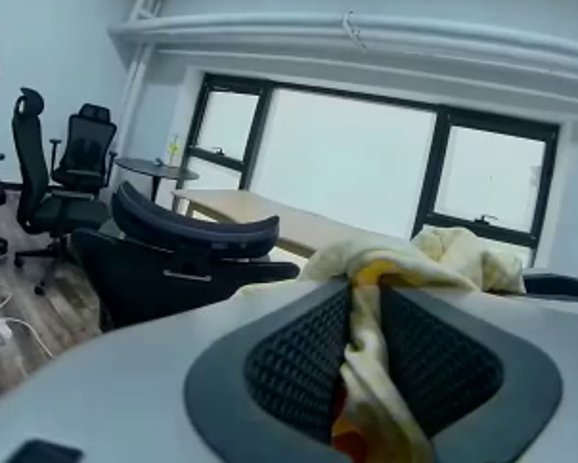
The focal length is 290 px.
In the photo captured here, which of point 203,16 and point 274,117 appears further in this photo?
point 274,117

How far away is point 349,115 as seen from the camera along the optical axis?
8.099 ft

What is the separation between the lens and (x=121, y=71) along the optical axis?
328.0 cm

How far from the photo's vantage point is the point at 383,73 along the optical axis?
6.554ft

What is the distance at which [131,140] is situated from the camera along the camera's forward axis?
11.878ft

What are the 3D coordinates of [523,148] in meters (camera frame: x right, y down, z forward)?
(1.865, -0.568, 1.772)

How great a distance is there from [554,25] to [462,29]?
936 mm

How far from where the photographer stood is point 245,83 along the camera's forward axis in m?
2.985

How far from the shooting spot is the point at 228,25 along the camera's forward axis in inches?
79.41

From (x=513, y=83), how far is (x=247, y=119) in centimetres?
262.2

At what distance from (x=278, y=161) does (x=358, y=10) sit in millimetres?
1648

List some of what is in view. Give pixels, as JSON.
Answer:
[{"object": "garment", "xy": [387, 393]}]

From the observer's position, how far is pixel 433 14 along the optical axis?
156.6cm

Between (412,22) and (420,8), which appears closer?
(412,22)

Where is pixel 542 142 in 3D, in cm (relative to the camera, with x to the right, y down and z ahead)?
(201.2, -59.5, 168.0)

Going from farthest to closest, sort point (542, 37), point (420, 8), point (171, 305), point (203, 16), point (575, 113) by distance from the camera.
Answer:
point (203, 16), point (420, 8), point (575, 113), point (542, 37), point (171, 305)

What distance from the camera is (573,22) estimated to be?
1.042 meters

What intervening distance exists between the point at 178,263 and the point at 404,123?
7.303ft
